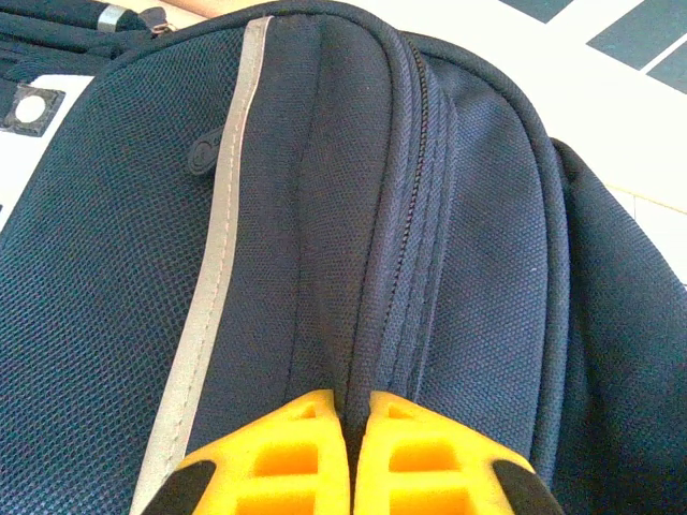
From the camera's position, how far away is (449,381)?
0.103 m

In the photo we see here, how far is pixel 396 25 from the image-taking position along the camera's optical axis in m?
0.352

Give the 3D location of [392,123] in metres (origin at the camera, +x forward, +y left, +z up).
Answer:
(0.097, -0.012, 0.031)

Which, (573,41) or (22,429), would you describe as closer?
(22,429)

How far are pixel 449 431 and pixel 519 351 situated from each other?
0.150ft

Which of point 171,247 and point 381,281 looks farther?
point 171,247

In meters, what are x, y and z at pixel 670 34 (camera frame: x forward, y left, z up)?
(0.341, -0.266, 0.182)

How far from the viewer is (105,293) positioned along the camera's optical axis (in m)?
0.122

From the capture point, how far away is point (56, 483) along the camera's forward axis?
107 millimetres

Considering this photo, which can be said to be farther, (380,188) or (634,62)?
(634,62)

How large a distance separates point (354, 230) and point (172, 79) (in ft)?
0.301

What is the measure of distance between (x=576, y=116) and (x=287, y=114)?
1.373 ft

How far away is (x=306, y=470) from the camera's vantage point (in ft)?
0.230

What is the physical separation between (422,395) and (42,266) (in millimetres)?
115

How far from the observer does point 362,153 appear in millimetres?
99

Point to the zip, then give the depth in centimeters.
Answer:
(410, 214), 9.4 centimeters

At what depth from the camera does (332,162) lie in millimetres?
105

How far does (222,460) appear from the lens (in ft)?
0.208
